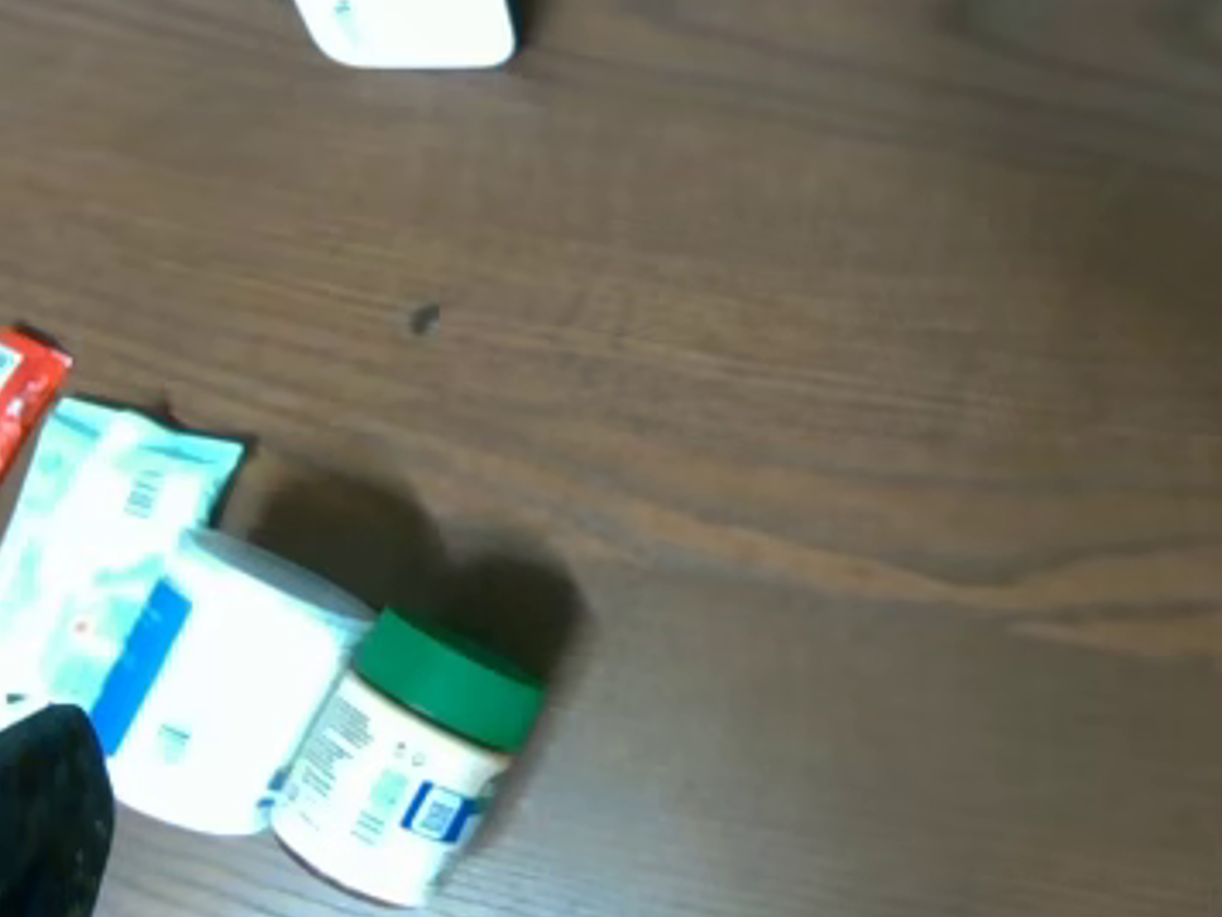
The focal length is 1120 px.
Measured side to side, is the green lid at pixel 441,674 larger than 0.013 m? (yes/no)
Yes
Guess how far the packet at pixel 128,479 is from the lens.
0.442 m
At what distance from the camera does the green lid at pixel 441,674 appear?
0.376 m
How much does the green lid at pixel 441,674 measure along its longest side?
0.065 m
